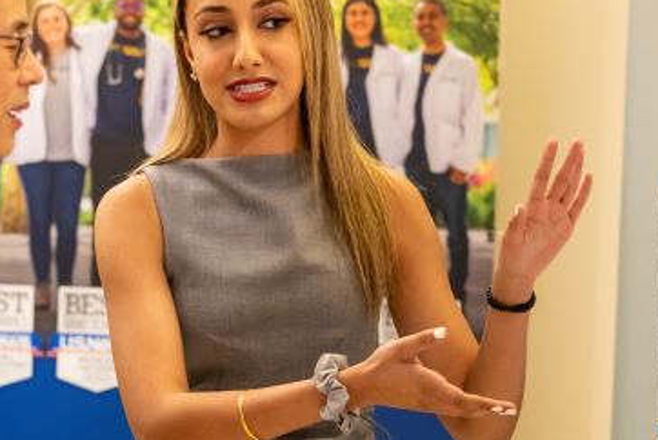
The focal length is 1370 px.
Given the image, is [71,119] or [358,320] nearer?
[358,320]

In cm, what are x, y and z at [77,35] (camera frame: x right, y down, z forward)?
(-61, -45, 334)

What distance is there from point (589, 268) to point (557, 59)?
0.58m

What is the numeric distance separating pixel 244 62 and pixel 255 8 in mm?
97

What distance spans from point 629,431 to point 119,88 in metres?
1.62

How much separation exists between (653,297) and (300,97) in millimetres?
633

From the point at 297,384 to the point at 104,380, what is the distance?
1585 millimetres

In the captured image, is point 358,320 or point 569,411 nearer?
point 358,320

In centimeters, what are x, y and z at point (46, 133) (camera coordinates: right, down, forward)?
(-68, -21, 332)

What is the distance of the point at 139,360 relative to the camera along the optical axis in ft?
6.54

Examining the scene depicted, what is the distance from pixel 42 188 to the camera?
333 centimetres

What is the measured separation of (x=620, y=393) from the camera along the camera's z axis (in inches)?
90.0

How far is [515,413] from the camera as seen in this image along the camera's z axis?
1.97 m

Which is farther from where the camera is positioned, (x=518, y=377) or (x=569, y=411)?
(x=569, y=411)

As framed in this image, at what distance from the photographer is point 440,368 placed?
7.16ft

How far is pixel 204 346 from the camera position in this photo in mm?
2037

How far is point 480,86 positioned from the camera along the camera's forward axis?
334 cm

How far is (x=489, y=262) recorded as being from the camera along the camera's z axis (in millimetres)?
3327

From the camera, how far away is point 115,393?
3378 mm

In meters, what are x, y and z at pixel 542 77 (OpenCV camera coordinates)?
(0.58, -0.39, 3.77)

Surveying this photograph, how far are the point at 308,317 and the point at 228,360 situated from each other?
0.44 ft
